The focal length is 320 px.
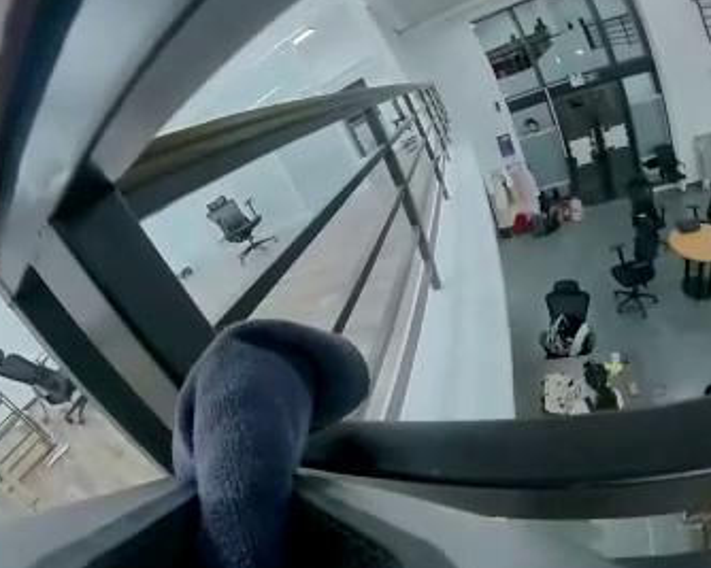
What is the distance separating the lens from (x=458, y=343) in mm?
1234

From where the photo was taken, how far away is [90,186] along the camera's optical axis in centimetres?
10.6

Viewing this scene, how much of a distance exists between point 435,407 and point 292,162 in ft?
15.602

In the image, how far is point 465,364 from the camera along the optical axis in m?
1.129

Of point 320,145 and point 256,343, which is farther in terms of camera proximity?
point 320,145

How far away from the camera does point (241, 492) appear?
82 mm

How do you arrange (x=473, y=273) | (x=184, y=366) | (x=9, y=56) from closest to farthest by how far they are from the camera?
1. (x=9, y=56)
2. (x=184, y=366)
3. (x=473, y=273)

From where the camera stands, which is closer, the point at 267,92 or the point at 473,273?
the point at 473,273

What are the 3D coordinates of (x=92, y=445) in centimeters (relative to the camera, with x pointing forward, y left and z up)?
(177.8, 202.2, -131.1)

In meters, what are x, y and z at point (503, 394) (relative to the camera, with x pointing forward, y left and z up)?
(0.966, -0.461, -0.318)

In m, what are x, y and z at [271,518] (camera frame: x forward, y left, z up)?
(0.085, 0.022, -0.074)

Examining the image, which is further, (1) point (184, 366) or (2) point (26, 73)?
(1) point (184, 366)

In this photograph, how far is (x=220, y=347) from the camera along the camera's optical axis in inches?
3.94

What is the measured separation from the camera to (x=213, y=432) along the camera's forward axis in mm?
87

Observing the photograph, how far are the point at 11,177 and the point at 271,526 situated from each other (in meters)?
0.189

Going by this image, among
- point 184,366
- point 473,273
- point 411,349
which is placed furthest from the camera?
point 473,273

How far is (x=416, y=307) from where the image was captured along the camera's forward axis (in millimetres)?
1312

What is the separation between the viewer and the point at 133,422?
243 mm

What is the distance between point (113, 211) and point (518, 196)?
8.413 metres

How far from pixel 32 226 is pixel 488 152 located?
26.898 feet

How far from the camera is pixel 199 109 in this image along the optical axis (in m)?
4.844

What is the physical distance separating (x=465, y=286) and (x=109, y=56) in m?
1.589

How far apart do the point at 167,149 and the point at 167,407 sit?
31.7cm
